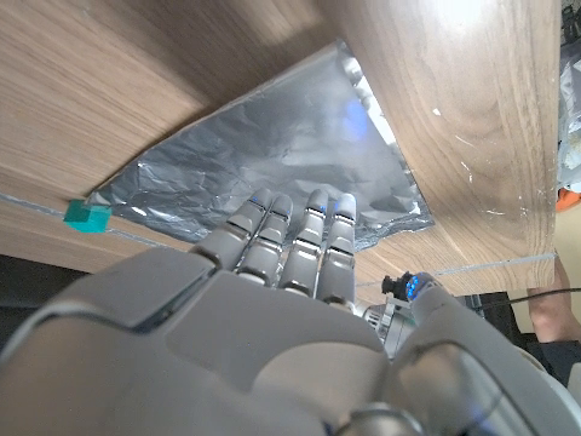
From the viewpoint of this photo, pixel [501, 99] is one hundred sixty-seven millimetres away.
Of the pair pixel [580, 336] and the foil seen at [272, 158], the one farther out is pixel [580, 336].
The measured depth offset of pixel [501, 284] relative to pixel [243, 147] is three hundred twenty-six millimetres.
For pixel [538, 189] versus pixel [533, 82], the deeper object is pixel [538, 189].
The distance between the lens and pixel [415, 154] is two hundred seventeen millimetres.
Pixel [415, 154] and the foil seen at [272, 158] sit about one hundred eighteen millimetres from each other.
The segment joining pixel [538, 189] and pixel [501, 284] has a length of three hundred ninety-five millimetres.
